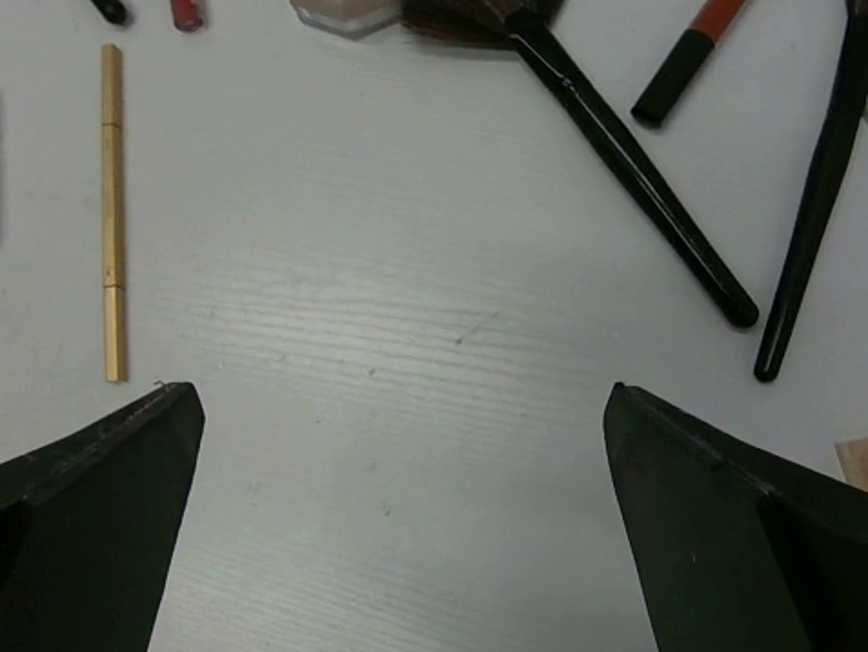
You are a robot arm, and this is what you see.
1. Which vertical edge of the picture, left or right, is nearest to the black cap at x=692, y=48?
Right
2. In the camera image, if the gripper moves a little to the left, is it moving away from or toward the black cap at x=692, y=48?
Away from
